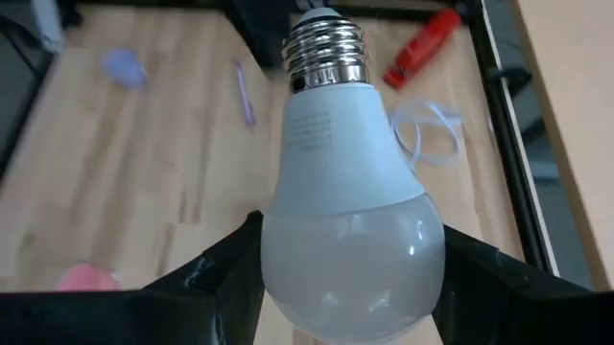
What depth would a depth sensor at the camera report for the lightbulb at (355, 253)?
7.6 centimeters
